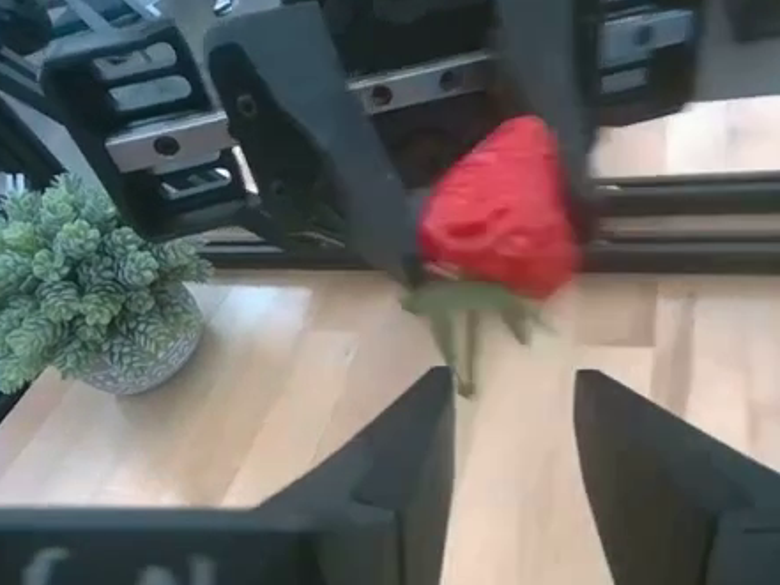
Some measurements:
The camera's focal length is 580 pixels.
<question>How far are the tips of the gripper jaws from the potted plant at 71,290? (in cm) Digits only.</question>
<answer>30.8</answer>
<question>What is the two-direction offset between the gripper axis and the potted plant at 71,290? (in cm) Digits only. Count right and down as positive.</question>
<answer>[-22.5, 4.3]</answer>
